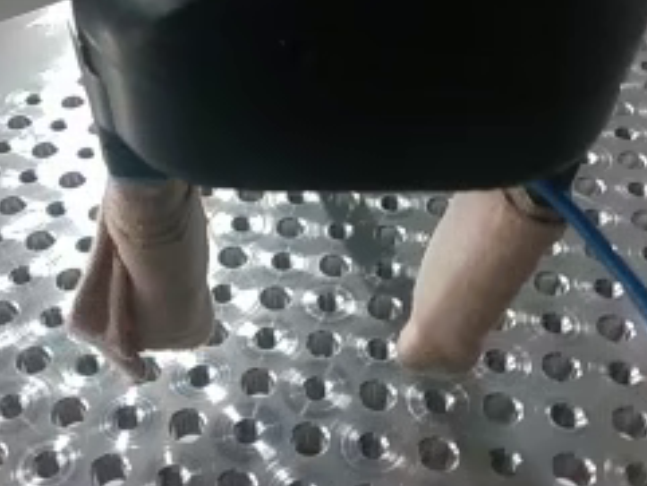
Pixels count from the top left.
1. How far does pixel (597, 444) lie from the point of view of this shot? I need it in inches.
Close to 7.2 in.
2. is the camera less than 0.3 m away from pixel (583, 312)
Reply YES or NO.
YES
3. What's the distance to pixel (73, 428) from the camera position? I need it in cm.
It's 18.3 cm away.
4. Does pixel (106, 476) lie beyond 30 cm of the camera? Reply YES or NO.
NO
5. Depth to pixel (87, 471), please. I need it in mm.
175 mm from the camera.
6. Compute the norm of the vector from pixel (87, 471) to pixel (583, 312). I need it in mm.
Just about 127 mm.
